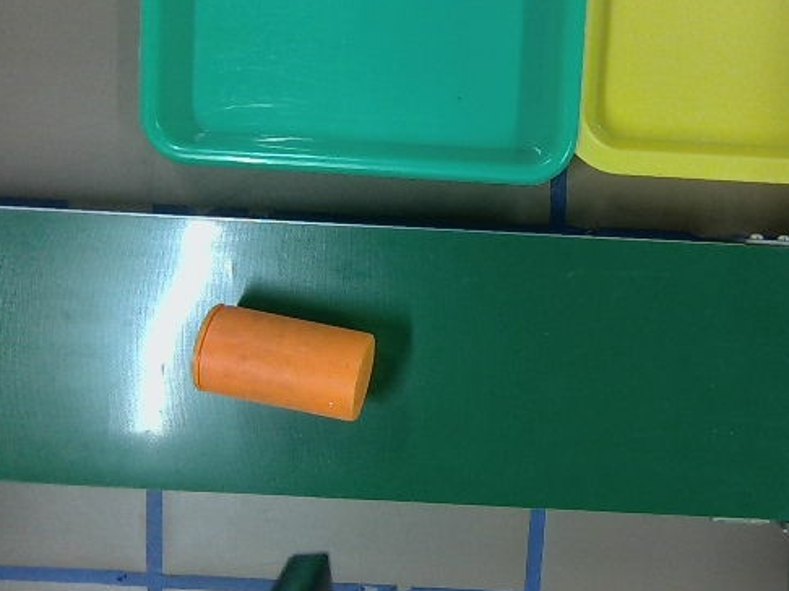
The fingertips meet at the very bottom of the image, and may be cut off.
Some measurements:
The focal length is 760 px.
Measured along the approach axis, the fingertips are short of the plain orange cylinder at (257, 358) by 216 millimeters.
The lateral correction needed for the plain orange cylinder at (257, 358) is to the left.
To line the gripper up with the plain orange cylinder at (257, 358) in its own frame, it must move 2 millimeters up.
